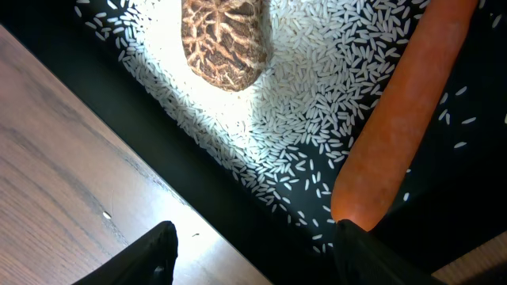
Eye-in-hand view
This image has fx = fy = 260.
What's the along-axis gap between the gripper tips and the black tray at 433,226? 4 cm.
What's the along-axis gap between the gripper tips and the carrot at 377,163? 4 cm.
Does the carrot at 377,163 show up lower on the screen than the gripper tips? No.
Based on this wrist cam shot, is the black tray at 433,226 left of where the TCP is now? No.
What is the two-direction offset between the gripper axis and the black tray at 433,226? Right: 10 cm, down: 3 cm.
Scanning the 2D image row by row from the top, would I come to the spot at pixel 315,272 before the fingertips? No.
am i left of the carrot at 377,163 Yes.
